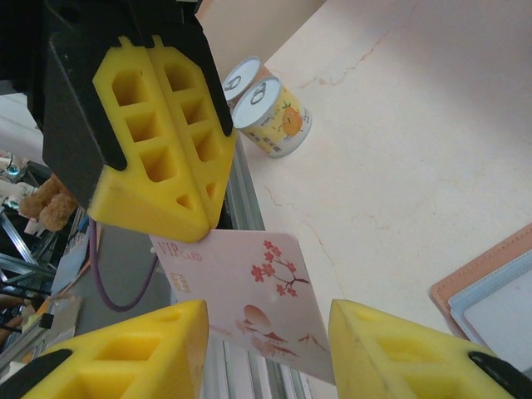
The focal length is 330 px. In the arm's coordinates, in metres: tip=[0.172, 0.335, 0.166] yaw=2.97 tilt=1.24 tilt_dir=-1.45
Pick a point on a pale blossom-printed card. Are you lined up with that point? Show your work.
Pale blossom-printed card: pixel (249, 283)
Going straight down, the gripper lands at: (291, 325)
Gap right in the image ≈ -0.009 m
Gap up in the image ≈ 0.013 m
Image right, in the arm's axes = (cos(yaw), sin(yaw)) = (cos(2.97), sin(2.97)) = (-0.985, 0.171)
Image up, in the arm's axes = (-sin(yaw), cos(yaw)) = (-0.171, -0.985)
Move = gap right * image right + gap up * image up = -0.009 * (-0.985, 0.171) + 0.013 * (-0.171, -0.985) = (0.007, -0.014) m
New position = tip + move = (0.172, 0.335) + (0.007, -0.014) = (0.179, 0.321) m
Length of the move = sqrt(0.007^2 + (-0.014)^2) = 0.016 m
Lined up (within 0.02 m)? 0.016 < 0.02, so yes
